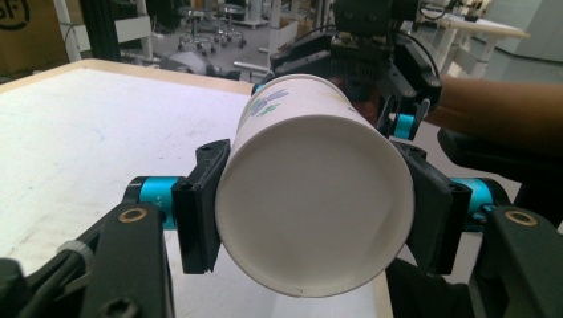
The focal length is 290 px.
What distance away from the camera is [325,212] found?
3.16 inches

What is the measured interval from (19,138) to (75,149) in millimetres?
66

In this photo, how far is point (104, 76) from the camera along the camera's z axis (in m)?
0.509

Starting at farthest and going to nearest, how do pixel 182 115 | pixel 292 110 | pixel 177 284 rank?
pixel 182 115, pixel 177 284, pixel 292 110

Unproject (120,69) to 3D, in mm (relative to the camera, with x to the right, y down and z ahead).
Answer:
(-322, -176, 574)

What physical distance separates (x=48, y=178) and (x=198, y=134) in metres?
0.161

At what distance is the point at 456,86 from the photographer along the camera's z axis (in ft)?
0.977

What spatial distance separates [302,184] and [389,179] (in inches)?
0.95

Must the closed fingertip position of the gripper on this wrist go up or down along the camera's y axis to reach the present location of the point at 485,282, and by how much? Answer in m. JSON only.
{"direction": "down", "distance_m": 0.023}

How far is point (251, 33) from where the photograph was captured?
4226mm

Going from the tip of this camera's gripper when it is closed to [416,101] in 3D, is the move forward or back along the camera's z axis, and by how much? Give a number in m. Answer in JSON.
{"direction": "forward", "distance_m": 0.080}

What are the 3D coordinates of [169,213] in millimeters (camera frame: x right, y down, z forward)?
(-31, 16, 80)

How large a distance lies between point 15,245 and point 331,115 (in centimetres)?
25.4

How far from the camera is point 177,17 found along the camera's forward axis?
3.490 m

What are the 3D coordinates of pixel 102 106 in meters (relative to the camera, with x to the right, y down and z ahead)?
(-0.254, -0.072, 0.409)

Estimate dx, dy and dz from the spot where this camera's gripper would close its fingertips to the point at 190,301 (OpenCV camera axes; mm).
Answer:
(-70, 88, 74)

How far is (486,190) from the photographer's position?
8.0cm

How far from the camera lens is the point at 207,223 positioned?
7.8 cm

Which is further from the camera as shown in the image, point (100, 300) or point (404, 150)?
point (404, 150)

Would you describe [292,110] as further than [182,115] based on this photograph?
No

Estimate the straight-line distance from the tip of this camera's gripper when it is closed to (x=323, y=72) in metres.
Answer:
0.138

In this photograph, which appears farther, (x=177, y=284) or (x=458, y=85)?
(x=458, y=85)

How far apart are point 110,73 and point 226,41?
330.8cm

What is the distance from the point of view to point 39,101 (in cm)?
39.9

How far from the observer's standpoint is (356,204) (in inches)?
3.16

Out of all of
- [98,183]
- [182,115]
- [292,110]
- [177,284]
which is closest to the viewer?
[292,110]
